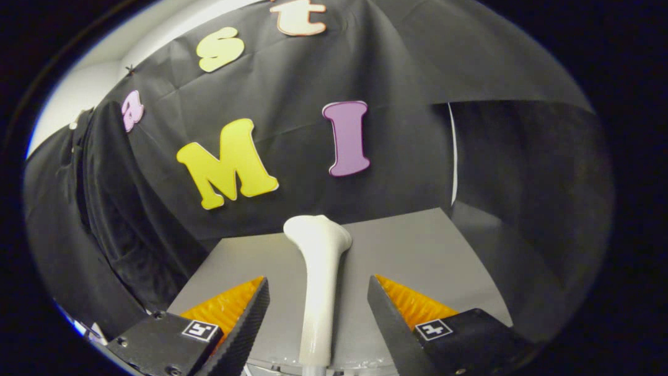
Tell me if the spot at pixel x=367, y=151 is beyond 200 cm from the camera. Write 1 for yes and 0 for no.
0
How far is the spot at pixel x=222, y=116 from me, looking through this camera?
approx. 59.1 cm
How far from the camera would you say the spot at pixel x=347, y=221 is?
approx. 81.4 cm
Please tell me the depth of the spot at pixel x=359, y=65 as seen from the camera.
approx. 57.1 cm
